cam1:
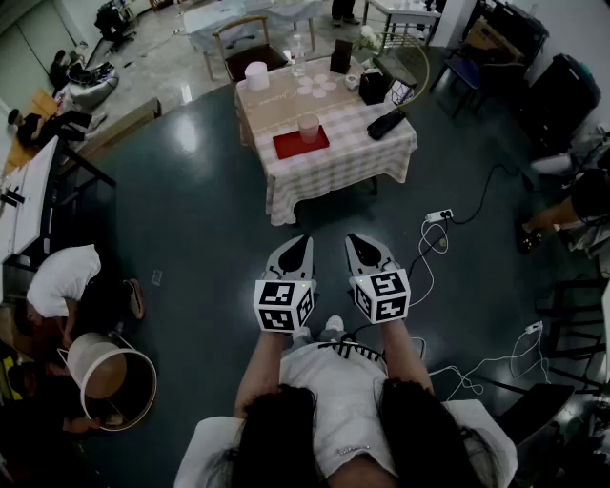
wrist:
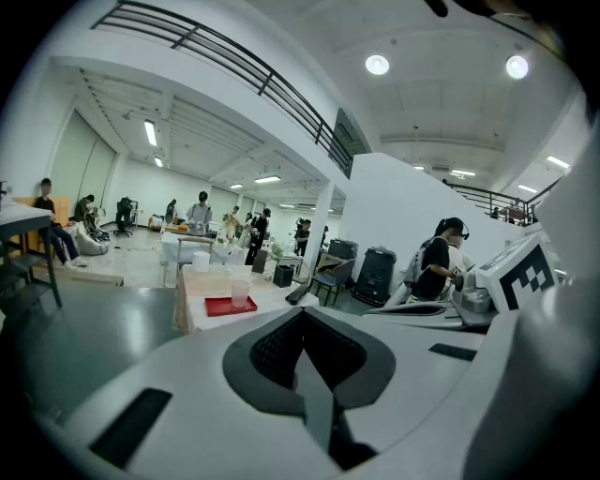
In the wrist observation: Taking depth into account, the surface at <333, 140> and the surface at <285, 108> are 5 feet apart.
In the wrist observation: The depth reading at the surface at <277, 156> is 10 feet.
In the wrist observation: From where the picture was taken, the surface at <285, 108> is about 7 feet away.
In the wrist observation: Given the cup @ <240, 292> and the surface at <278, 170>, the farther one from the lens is the surface at <278, 170>.
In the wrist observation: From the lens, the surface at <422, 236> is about 8 feet away.
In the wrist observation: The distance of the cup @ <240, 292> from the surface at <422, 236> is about 12 feet.
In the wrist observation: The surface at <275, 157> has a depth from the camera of 10 feet.
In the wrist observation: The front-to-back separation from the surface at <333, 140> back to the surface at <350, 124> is 2 feet.
